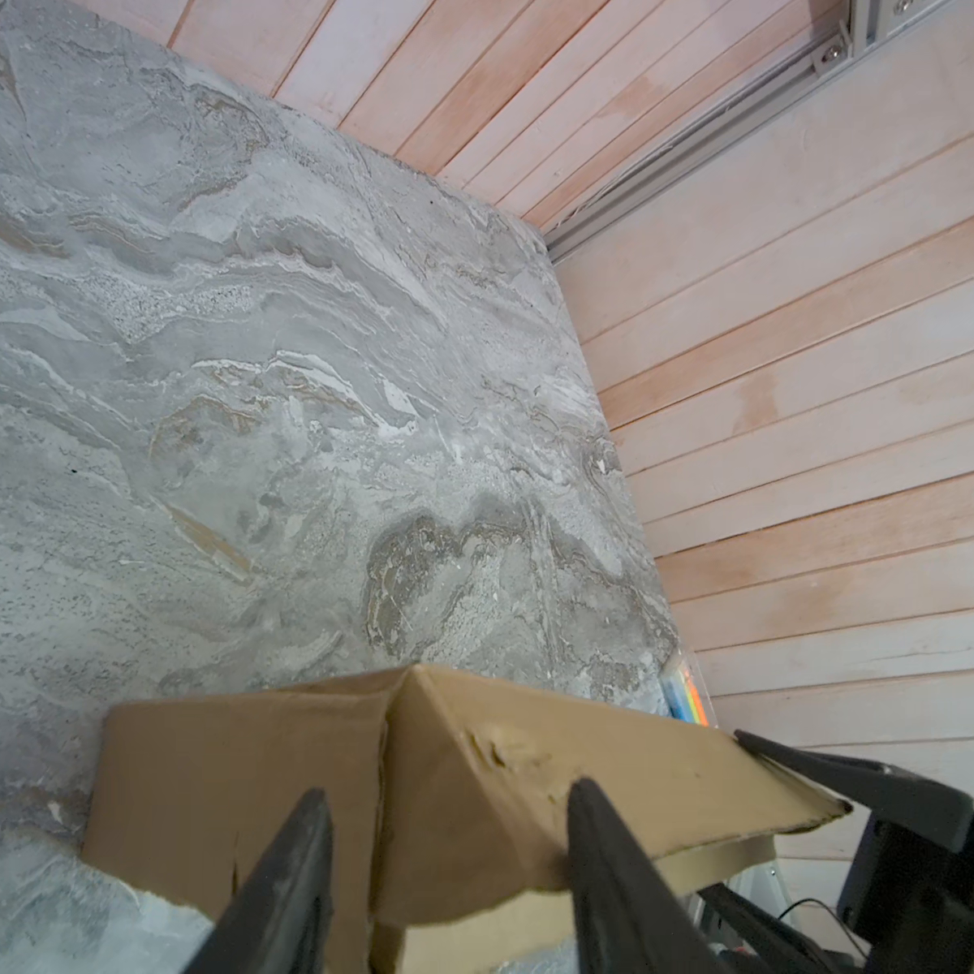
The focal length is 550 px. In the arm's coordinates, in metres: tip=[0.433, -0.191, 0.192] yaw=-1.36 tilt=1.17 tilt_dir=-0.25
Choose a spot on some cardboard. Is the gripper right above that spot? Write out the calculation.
Cardboard: pixel (444, 756)
Spot straight below the gripper: (439, 818)
Gap right in the image ≈ 0.002 m
Gap up in the image ≈ 0.010 m
Image right, in the arm's axes = (cos(yaw), sin(yaw)) = (cos(-1.36), sin(-1.36)) = (0.209, -0.978)
Image up, in the arm's axes = (-sin(yaw), cos(yaw)) = (0.978, 0.209)
Move = gap right × image right + gap up × image up = 0.002 × (0.209, -0.978) + 0.010 × (0.978, 0.209) = (0.010, 0.000) m
Goal = tip + move = (0.433, -0.191) + (0.010, 0.000) = (0.443, -0.191) m
Length of the move = √(0.010² + 0.000²) = 0.010 m
Lined up (within 0.02 m)? 0.010 < 0.02, so yes
